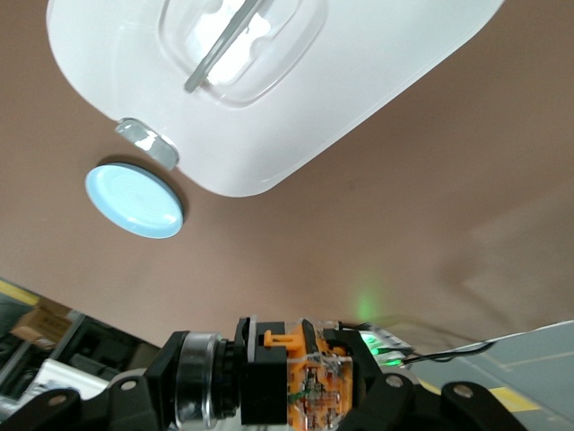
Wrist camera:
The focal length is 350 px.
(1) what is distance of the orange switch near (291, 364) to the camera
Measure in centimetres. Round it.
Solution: 12 cm from the camera.
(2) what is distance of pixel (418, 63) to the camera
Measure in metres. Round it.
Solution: The depth is 0.24 m.
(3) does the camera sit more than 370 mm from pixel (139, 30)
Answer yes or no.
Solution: no
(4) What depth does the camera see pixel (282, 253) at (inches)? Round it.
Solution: About 27 in.
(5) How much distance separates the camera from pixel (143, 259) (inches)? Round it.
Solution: Depth: 32 in.
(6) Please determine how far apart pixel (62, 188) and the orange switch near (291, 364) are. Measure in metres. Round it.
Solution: Somewhere around 0.73 m.
